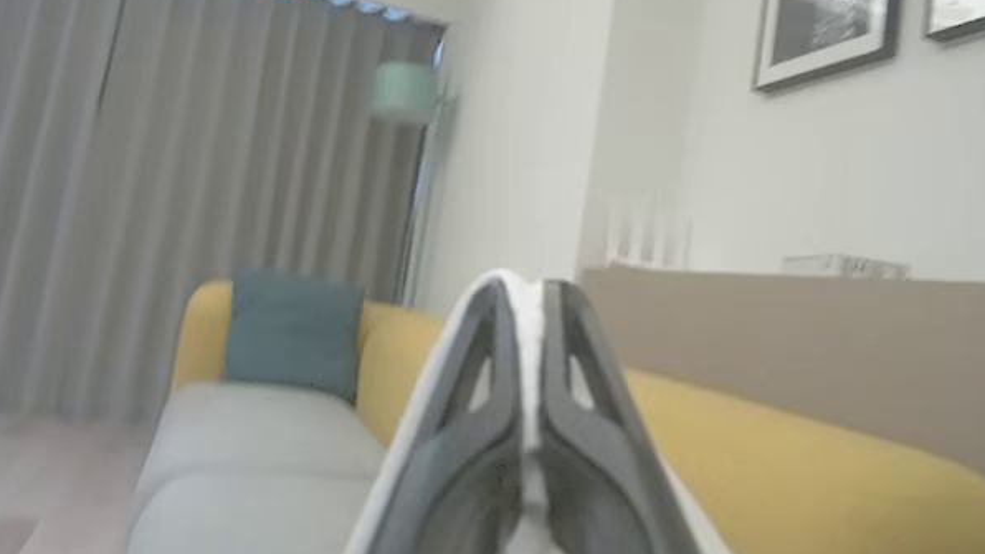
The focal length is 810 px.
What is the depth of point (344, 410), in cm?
254.0
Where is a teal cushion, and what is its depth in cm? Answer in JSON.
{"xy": [291, 311], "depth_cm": 283.8}
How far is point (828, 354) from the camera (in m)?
1.22
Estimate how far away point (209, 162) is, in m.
3.62
